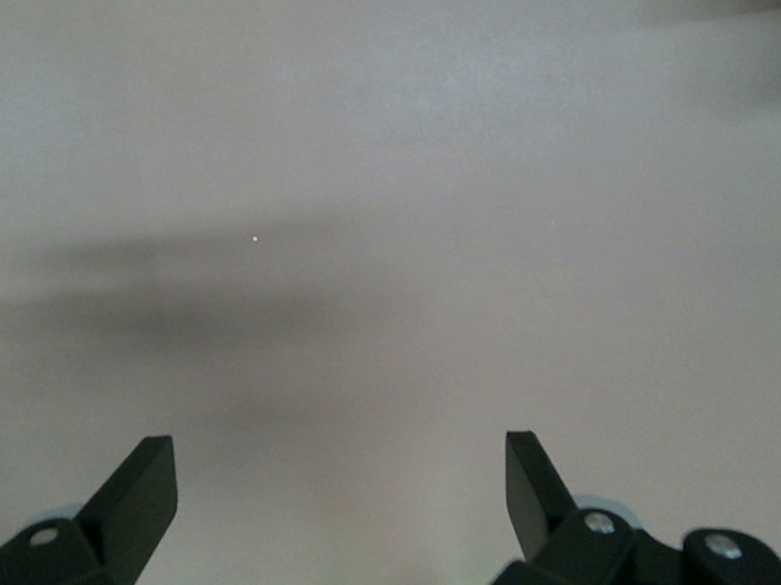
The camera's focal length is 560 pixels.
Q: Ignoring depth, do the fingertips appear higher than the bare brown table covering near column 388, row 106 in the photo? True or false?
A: false
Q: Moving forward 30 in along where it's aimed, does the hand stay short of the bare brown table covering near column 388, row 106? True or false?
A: false
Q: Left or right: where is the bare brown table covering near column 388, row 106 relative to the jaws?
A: right
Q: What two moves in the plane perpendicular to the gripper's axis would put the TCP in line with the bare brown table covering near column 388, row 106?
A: right by 1.0 in and up by 5.7 in
